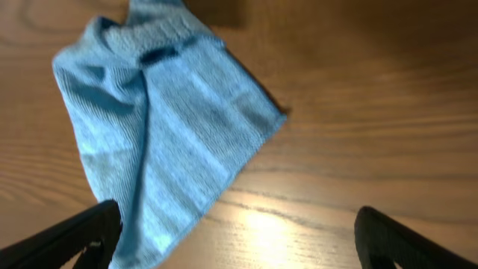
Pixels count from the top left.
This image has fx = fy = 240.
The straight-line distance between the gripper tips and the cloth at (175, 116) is one hundred fifty-one millimetres.
